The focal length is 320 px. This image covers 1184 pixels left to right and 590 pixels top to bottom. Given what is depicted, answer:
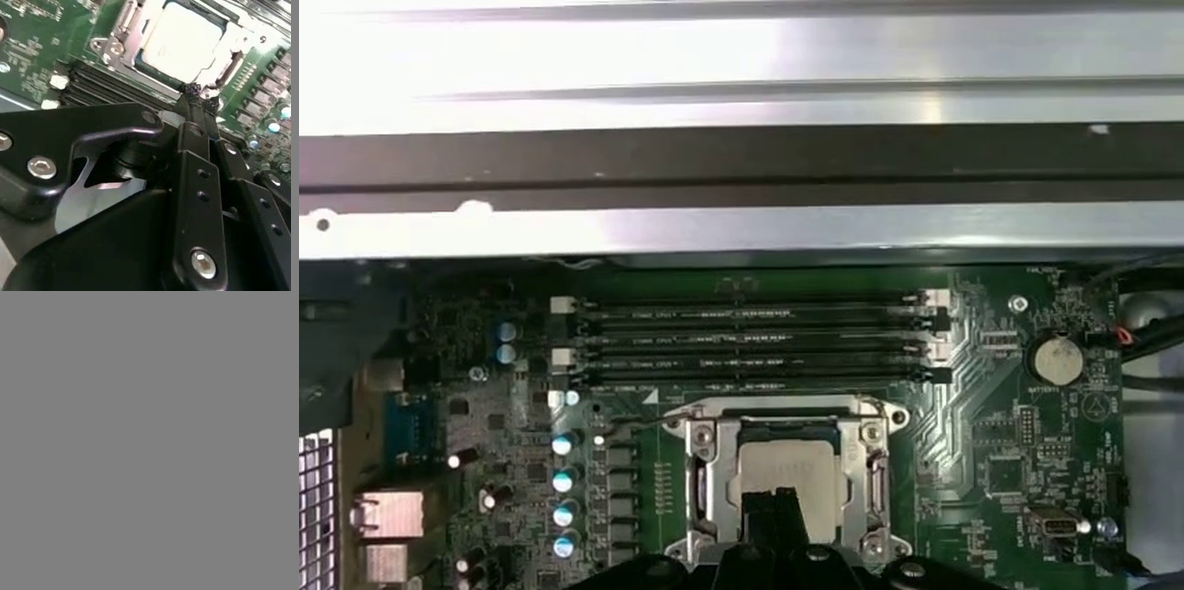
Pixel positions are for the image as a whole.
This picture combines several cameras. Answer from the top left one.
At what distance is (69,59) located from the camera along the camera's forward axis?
0.22 meters

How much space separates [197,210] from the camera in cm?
7.6

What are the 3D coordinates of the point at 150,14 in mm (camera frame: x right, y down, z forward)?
(3, -80, 189)

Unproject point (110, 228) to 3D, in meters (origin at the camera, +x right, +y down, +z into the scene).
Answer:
(-0.007, 0.018, 0.071)

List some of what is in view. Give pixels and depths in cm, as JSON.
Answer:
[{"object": "cpu cover", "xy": [124, 17], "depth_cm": 19.3}]

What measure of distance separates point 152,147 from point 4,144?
4.9 centimetres

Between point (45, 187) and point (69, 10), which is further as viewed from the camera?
point (69, 10)

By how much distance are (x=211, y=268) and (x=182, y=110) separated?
0.313 feet

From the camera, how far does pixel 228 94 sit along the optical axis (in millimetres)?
222

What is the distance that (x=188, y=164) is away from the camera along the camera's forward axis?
93 millimetres

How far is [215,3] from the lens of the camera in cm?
18.6

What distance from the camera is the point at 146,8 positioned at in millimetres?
187

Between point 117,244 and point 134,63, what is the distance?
0.16 meters

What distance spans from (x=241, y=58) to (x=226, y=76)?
0.051ft

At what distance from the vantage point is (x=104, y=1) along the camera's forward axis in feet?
0.64

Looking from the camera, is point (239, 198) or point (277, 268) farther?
point (239, 198)

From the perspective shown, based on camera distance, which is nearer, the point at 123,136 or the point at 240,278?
the point at 240,278

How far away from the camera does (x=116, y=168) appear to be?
0.11 metres
